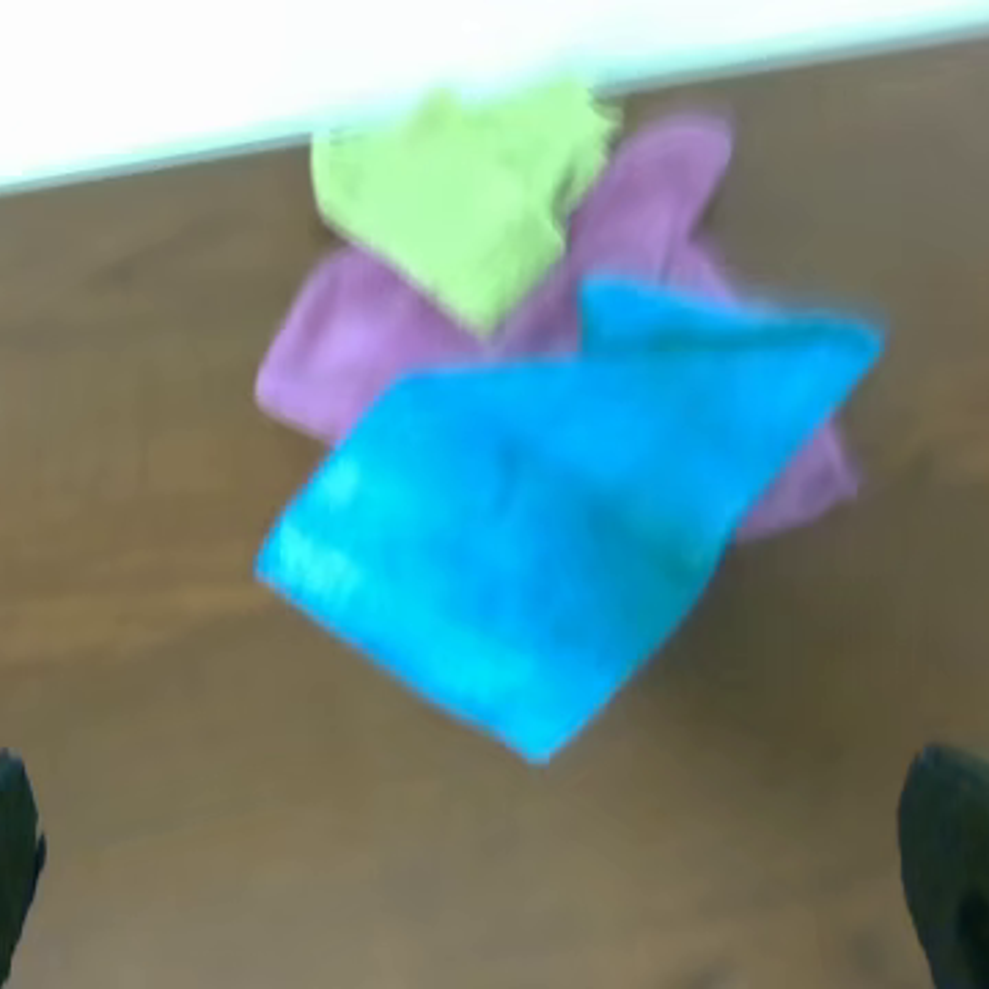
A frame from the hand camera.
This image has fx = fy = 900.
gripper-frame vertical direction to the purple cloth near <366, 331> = down
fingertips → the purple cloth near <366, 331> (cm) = 41.3
